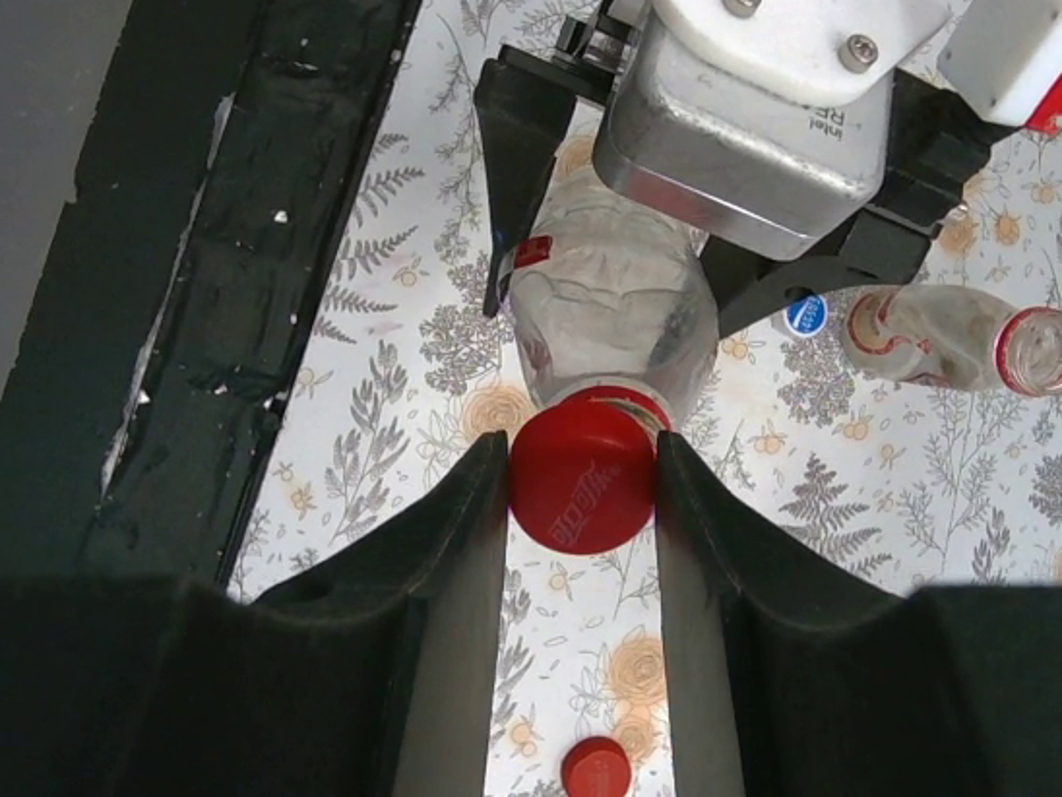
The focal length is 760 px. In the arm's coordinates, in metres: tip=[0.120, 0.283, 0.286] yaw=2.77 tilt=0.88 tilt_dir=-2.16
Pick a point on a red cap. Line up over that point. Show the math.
Red cap: at (597, 765)
Spot straight below the gripper: (584, 449)
Error right in the picture ≈ 0.072 m
Error up in the picture ≈ -0.221 m
Picture right, in the arm's axes = (cos(yaw), sin(yaw)) = (cos(2.77), sin(2.77)) = (-0.932, 0.363)
Picture up, in the arm's axes = (-sin(yaw), cos(yaw)) = (-0.363, -0.932)
Move = error right × picture right + error up × picture up = 0.072 × (-0.932, 0.363) + (-0.221) × (-0.363, -0.932) = (0.013, 0.232) m
New position = tip + move = (0.120, 0.283) + (0.013, 0.232) = (0.133, 0.515) m
Length of the move = √(0.013² + 0.232²) = 0.232 m
Lined up before the move (within 0.02 m)? 0.232 ≥ 0.02, so no
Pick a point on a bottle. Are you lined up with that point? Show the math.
Bottle: at (925, 334)
Spot straight below the gripper: (584, 449)
Error right in the picture ≈ 0.231 m
Error up in the picture ≈ 0.024 m
Picture right, in the arm's axes = (cos(yaw), sin(yaw)) = (cos(2.77), sin(2.77)) = (-0.932, 0.363)
Picture up, in the arm's axes = (-sin(yaw), cos(yaw)) = (-0.363, -0.932)
Move = error right × picture right + error up × picture up = 0.231 × (-0.932, 0.363) + 0.024 × (-0.363, -0.932) = (-0.224, 0.061) m
New position = tip + move = (0.120, 0.283) + (-0.224, 0.061) = (-0.104, 0.344) m
Length of the move = √((-0.224)² + 0.061²) = 0.232 m
Lined up (within 0.02 m)? 0.232 ≥ 0.02, so no
